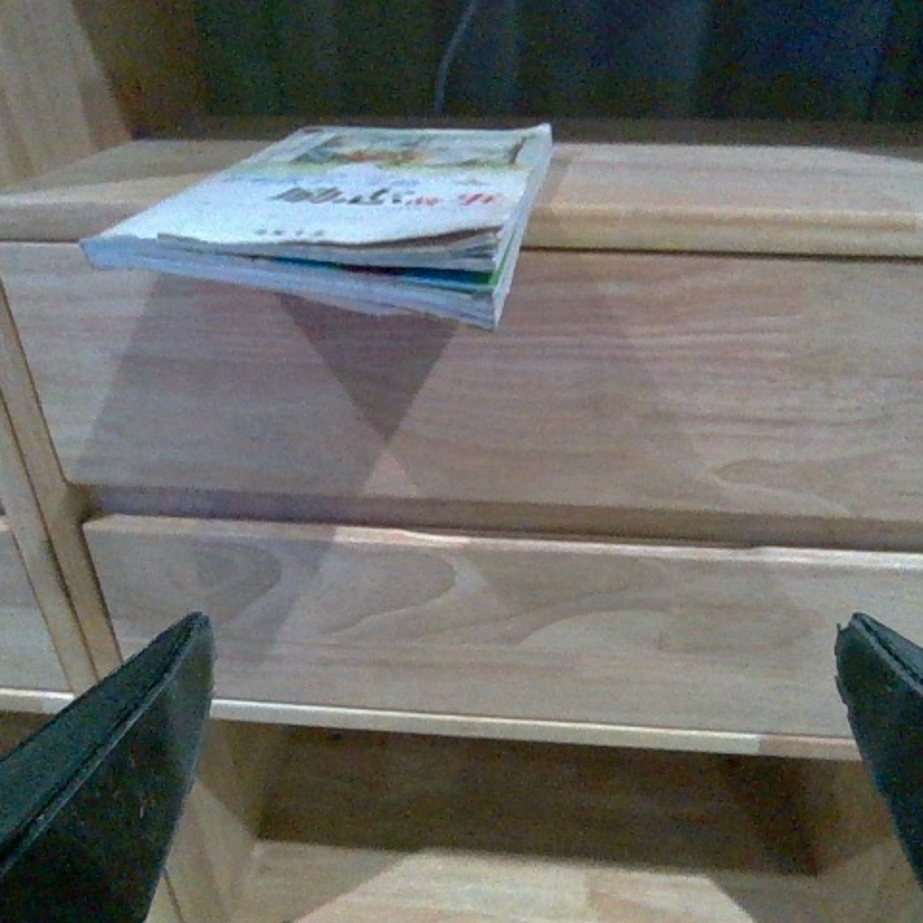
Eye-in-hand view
the white paperback approach depth from fingertips: 0.194 meters
the white paperback in-plane fingertip correction: left 0.041 meters, up 0.013 meters
